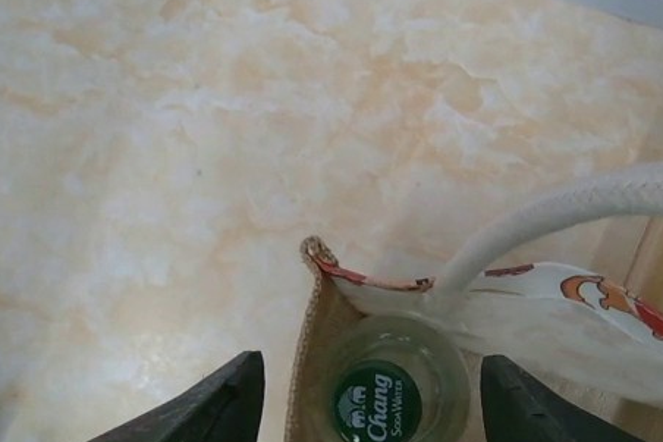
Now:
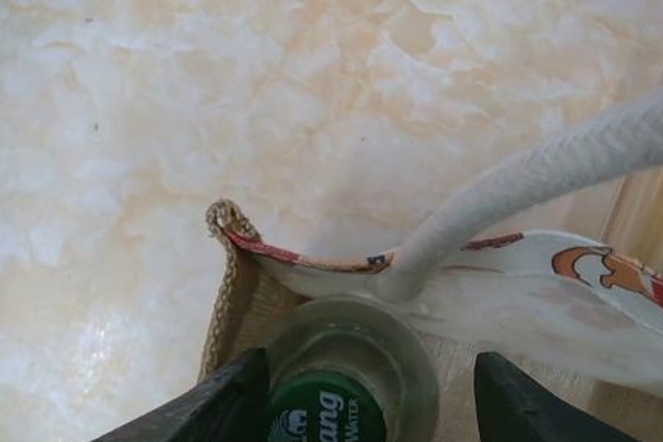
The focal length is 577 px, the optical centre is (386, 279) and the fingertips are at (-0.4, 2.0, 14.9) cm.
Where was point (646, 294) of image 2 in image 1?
[633, 314]
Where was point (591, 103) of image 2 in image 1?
[620, 154]
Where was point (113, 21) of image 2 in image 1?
[216, 87]
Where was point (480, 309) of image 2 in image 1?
[512, 328]
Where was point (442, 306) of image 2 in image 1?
[479, 324]
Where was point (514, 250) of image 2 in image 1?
[528, 277]
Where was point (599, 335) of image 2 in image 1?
[610, 352]
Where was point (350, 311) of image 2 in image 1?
[402, 325]
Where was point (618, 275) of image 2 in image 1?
[611, 298]
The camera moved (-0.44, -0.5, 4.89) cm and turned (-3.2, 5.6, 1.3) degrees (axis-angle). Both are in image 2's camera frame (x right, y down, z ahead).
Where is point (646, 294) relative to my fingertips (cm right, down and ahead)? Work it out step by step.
In image 1: (633, 314)
Lens distortion: small
Corrected for the turn = (633, 314) rotated by (3.2, -5.6, -1.3) degrees = (569, 276)
Shift in x = 569 - 646 = -77 px
Pixels from centre = 569 - 386 = 183 px
Depth = (focal length · move right - pixels from centre · move ahead) / shift = (577 · (-0.44) - 183 · 4.89) / (-77) = (-253.88 - 894.87) / (-77) = -1148.75 / (-77) = 14.9 cm
Right of the camera = (x - centre x) · depth / focal length = (646 - 386) · 14.9 / 577 = 6.7 cm
Down from the camera = (y - centre y) · depth / focal length = (294 - 279) · 14.9 / 577 = 0.4 cm
Offset = (right, down, depth) - fingertips = (6.7, 0.4, 14.9) - (-0.4, 2.0, 14.9) = (7.1, -1.6, 0.0) cm
Between the fingers? no
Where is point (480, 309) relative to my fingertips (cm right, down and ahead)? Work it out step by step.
In image 1: (512, 328)
Lens distortion: small
Corrected for the turn = (512, 328) rotated by (3.2, -5.6, -1.3) degrees = (454, 293)
Shift in x = 454 - 480 = -26 px
Pixels from centre = 454 - 386 = 68 px
Depth = (focal length · move right - pixels from centre · move ahead) / shift = (577 · (-0.44) - 68 · 4.89) / (-26) = (-253.88 - 332.52) / (-26) = -586.4 / (-26) = 22.6 cm
Right of the camera = (x - centre x) · depth / focal length = (480 - 386) · 22.6 / 577 = 3.7 cm
Down from the camera = (y - centre y) · depth / focal length = (309 - 279) · 22.6 / 577 = 1.2 cm
Offset = (right, down, depth) - fingertips = (3.7, 1.2, 22.6) - (-0.4, 2.0, 14.9) = (4.1, -0.8, 7.7) cm
Between the fingers? no
